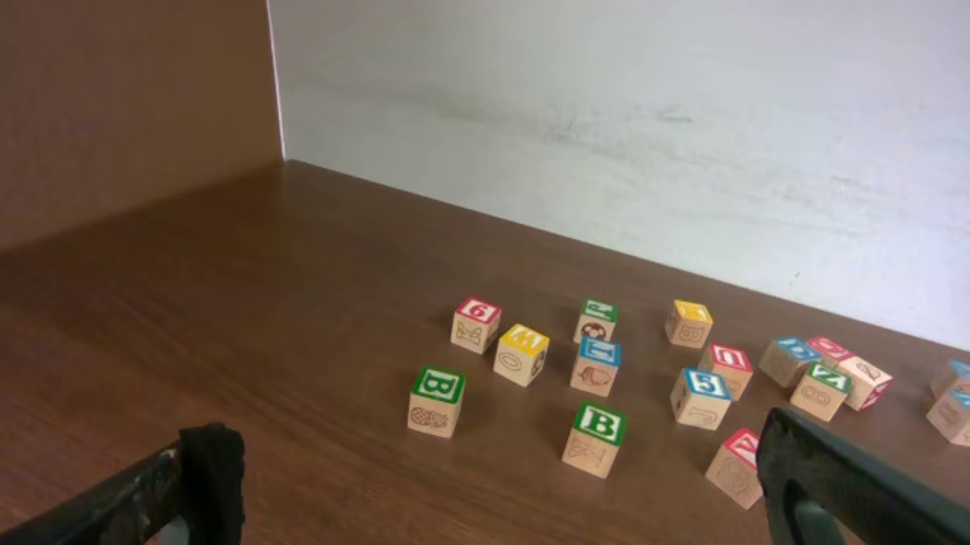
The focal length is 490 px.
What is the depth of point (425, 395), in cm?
30.6
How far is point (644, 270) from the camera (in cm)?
58.1
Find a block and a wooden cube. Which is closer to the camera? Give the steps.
Block: pixel (594, 441), depth ≈ 29.9 cm
Wooden cube: pixel (702, 394), depth ≈ 34.9 cm
Compare the depths: 29.9 < 34.9
Closer to the camera: block
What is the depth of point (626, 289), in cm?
53.2
